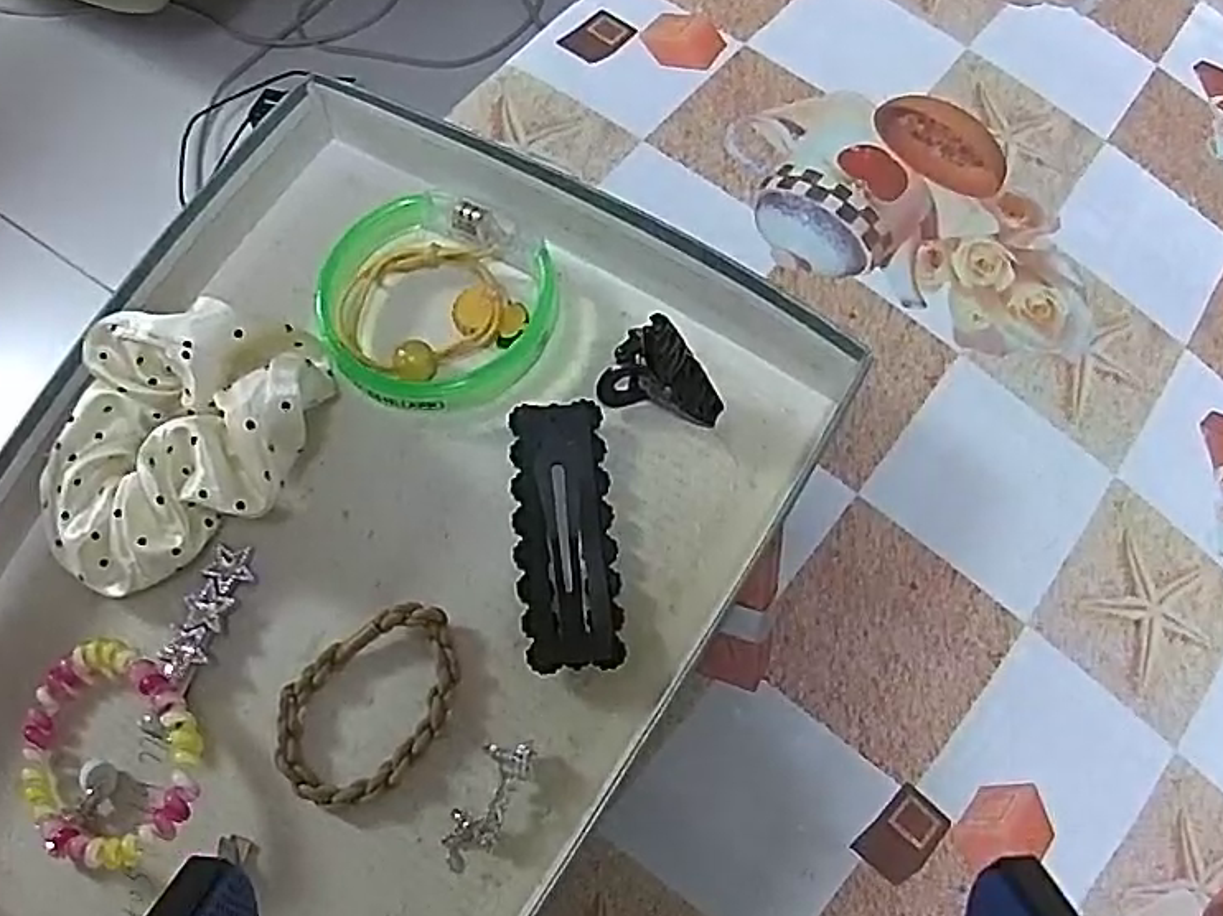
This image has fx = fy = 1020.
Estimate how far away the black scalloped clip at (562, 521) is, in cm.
31.3
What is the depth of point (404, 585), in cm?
30.1
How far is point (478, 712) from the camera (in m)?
0.29
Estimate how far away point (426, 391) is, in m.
0.30
